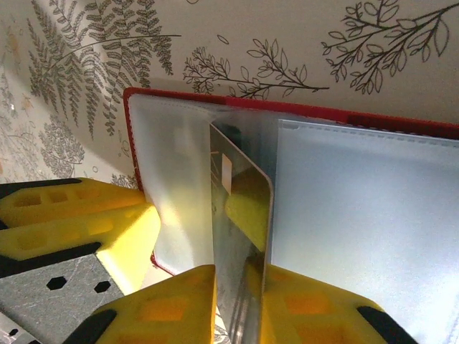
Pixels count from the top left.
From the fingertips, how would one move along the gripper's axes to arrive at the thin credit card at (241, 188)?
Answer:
2 millimetres right, 32 millimetres up and 4 millimetres forward
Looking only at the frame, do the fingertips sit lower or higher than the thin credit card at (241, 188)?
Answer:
lower
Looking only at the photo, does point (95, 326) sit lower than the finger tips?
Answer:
yes
